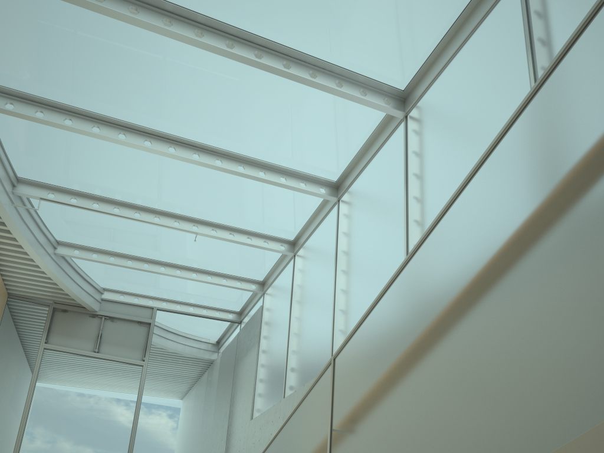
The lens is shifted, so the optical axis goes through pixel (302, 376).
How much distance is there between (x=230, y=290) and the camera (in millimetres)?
10629

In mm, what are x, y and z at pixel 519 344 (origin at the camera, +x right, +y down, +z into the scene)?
(560, -83, 1292)

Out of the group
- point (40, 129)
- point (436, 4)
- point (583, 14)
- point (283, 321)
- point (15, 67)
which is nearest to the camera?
point (583, 14)

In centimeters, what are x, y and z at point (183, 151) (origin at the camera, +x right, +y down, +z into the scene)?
(-151, -288, 641)

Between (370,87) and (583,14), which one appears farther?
(370,87)

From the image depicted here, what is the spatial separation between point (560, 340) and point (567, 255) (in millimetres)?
211

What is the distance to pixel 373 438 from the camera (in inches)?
74.8

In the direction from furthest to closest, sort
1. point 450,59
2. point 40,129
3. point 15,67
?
point 40,129, point 15,67, point 450,59

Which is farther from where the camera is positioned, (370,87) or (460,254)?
(370,87)

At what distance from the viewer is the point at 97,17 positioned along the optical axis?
4.81m

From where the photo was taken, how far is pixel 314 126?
6.13 metres

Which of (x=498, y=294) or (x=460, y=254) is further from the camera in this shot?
(x=460, y=254)

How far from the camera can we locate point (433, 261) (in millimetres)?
1736

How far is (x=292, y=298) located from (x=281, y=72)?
12.3 ft

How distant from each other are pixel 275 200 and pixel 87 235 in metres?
3.44

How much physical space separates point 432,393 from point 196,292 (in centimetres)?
971

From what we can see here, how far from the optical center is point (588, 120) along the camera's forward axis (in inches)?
47.7

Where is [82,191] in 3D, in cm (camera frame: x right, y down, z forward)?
(-326, -274, 743)

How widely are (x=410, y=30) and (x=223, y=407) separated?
7.85 metres

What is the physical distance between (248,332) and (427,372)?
924cm

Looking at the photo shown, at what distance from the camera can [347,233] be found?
263 inches

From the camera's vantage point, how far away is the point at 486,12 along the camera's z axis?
4.51m

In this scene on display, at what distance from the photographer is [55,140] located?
6418 millimetres
